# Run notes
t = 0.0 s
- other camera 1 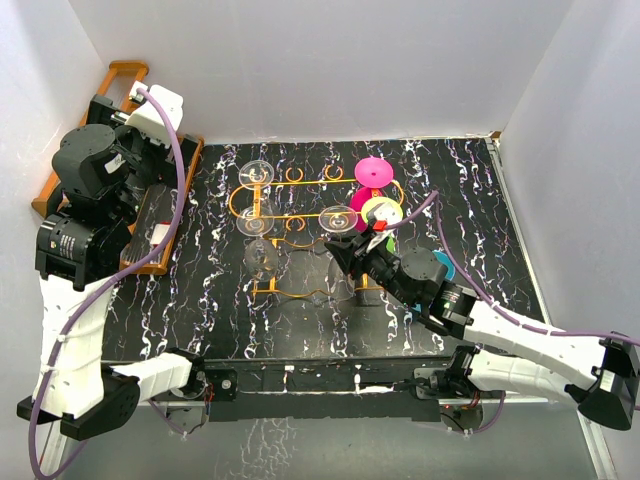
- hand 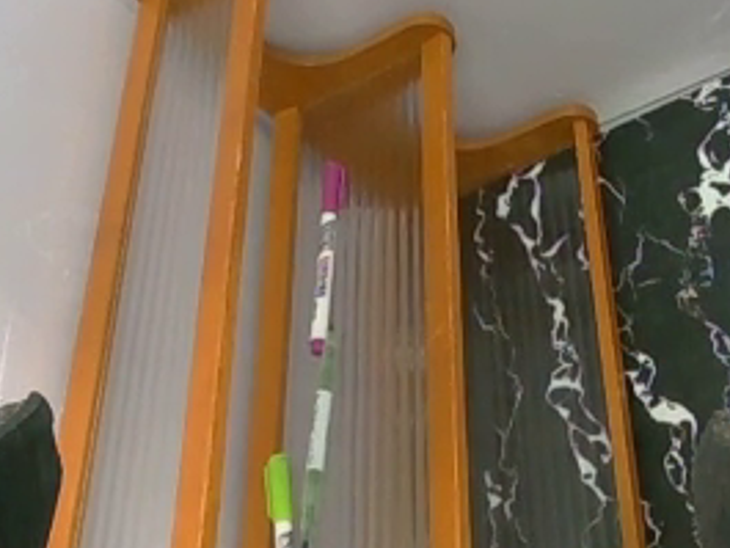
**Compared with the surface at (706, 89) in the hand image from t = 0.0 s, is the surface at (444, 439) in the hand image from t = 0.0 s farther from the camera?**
No.

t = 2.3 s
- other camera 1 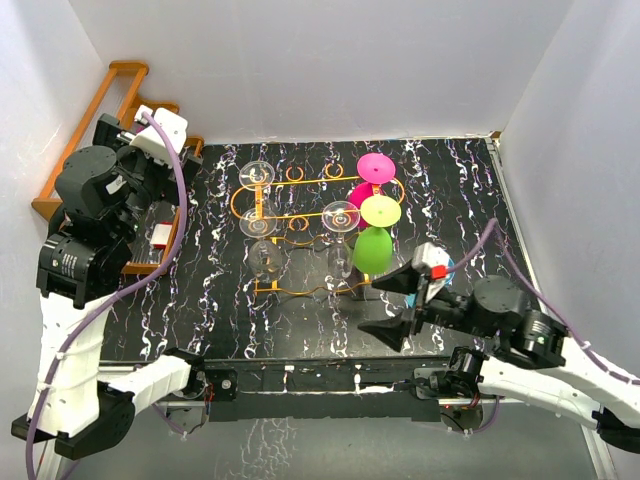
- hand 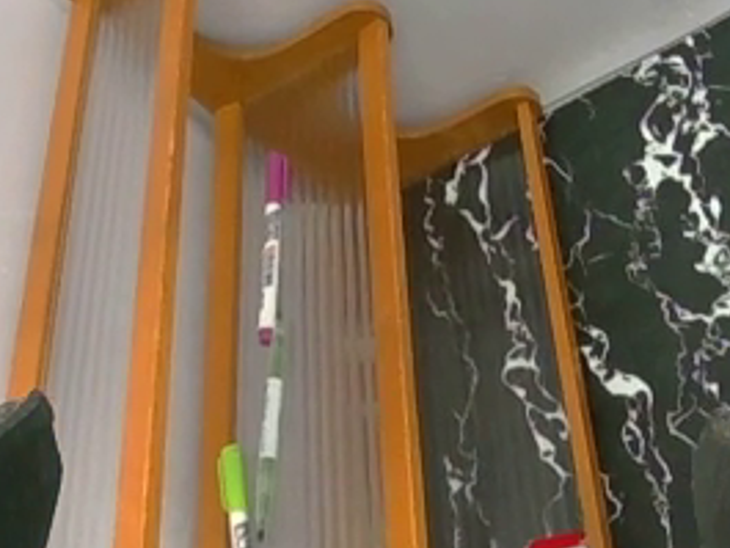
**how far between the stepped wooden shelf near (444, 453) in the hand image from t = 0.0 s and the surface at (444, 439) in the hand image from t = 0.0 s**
Roughly 0.008 m in a straight line.

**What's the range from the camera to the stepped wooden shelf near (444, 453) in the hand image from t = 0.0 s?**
The camera is 0.547 m from the stepped wooden shelf near (444, 453) in the hand image from t = 0.0 s.

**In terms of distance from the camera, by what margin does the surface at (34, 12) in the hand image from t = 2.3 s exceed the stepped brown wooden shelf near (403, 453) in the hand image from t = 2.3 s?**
The gap is 0.143 m.

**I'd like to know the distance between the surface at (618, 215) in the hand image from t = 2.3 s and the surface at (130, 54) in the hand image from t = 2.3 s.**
That's roughly 0.327 m.

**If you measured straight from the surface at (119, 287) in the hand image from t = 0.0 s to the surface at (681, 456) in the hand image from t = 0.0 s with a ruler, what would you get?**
roughly 0.341 m

